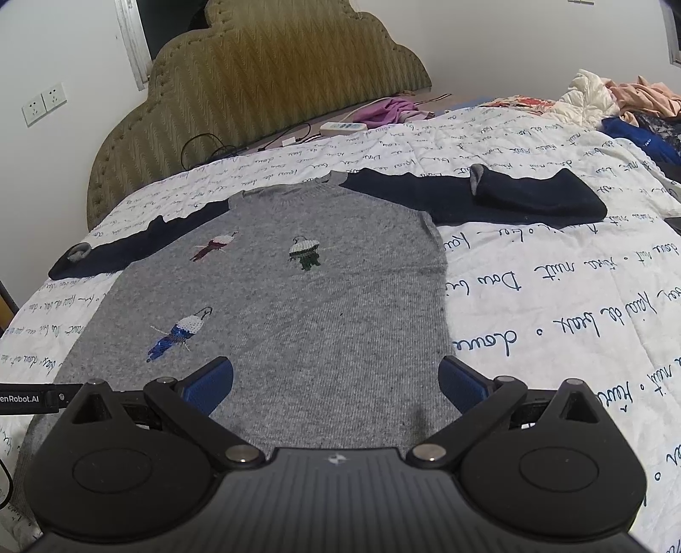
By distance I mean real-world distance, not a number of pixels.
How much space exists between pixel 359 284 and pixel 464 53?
2.131 metres

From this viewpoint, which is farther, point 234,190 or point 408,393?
point 234,190

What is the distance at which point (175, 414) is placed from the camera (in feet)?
0.224

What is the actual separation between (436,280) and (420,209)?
129 mm

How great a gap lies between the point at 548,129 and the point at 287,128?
1.095m

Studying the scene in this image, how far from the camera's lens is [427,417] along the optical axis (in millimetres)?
167

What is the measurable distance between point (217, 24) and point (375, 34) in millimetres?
950

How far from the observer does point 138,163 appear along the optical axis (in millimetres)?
901

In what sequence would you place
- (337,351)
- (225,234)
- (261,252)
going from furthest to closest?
(225,234) → (261,252) → (337,351)

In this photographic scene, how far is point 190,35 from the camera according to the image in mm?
815

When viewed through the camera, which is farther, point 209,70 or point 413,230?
point 209,70

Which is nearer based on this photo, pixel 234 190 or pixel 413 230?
pixel 413 230

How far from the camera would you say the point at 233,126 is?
3.617 feet

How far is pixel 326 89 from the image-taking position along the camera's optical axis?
132.9 centimetres

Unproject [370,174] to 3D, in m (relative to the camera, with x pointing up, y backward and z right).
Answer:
(0.175, -0.477, 0.052)

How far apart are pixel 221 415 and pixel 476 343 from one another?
0.182 metres

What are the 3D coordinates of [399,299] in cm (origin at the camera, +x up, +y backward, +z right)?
(-1.1, -24.9, 4.9)

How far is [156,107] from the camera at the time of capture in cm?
86.6

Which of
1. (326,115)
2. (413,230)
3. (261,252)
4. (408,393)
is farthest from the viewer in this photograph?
(326,115)

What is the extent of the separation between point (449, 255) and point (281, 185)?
1.051 ft

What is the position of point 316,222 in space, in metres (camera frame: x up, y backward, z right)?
(0.079, -0.391, -0.026)

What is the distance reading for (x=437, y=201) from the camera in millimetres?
361

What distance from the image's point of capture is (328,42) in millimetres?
1221
